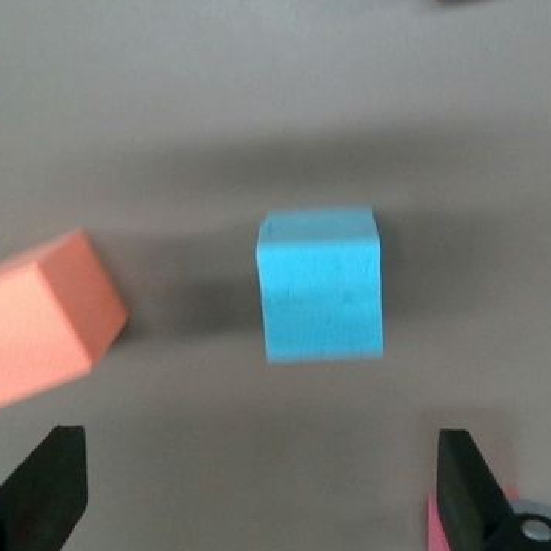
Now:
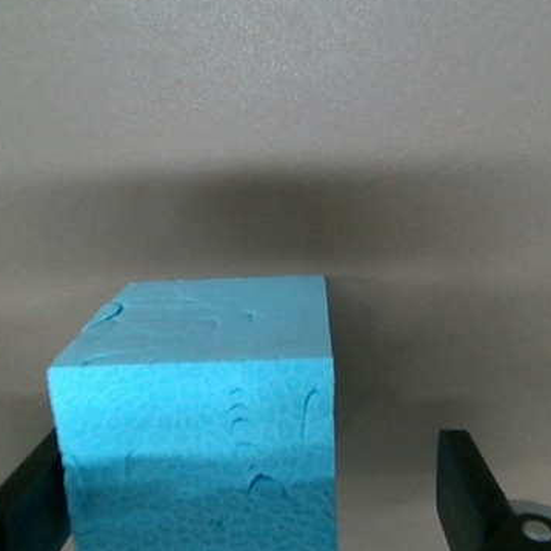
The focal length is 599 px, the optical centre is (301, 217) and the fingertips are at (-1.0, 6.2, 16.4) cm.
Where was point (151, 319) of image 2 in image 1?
[291, 227]
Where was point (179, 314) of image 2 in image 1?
[302, 225]
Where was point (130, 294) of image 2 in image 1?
[274, 218]
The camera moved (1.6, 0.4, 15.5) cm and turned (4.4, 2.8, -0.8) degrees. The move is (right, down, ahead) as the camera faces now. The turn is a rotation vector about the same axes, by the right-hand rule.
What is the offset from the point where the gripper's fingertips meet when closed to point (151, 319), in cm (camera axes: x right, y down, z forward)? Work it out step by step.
Match in image 1: (291, 227)
Lens distortion: small
Corrected for the turn = (291, 227) rotated by (-4.4, -2.8, 0.8) degrees = (261, 273)
Parallax in x = 261 - 151 = 110 px
Pixels from centre = 261 - 301 = -40 px
Depth = (focal length × move right - pixels from centre × move ahead) / parallax = (599 × 1.6 - (-40) × 15.5) / 110 = (958.4 - (-620)) / 110 = 1578.4 / 110 = 14.3 cm
Right of the camera = (x - centre x) × depth / focal length = (151 - 301) × 14.3 / 599 = -3.6 cm
Down from the camera = (y - centre y) × depth / focal length = (319 - 217) × 14.3 / 599 = 2.4 cm
Offset = (right, down, depth) - fingertips = (-3.6, 2.4, 14.3) - (-1.0, 6.2, 16.4) = (-2.6, -3.8, -2.1) cm
Between the fingers? no
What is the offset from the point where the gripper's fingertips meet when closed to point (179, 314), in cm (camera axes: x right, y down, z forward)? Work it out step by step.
Match in image 1: (302, 225)
Lens distortion: small
Corrected for the turn = (302, 225) rotated by (-4.4, -2.8, 0.8) degrees = (272, 271)
Parallax in x = 272 - 179 = 93 px
Pixels from centre = 272 - 301 = -29 px
Depth = (focal length × move right - pixels from centre × move ahead) / parallax = (599 × 1.6 - (-29) × 15.5) / 93 = (958.4 - (-449.5)) / 93 = 1407.9 / 93 = 15.1 cm
Right of the camera = (x - centre x) × depth / focal length = (179 - 301) × 15.1 / 599 = -3.1 cm
Down from the camera = (y - centre y) × depth / focal length = (314 - 217) × 15.1 / 599 = 2.4 cm
Offset = (right, down, depth) - fingertips = (-3.1, 2.4, 15.1) - (-1.0, 6.2, 16.4) = (-2.1, -3.8, -1.3) cm
Between the fingers? no
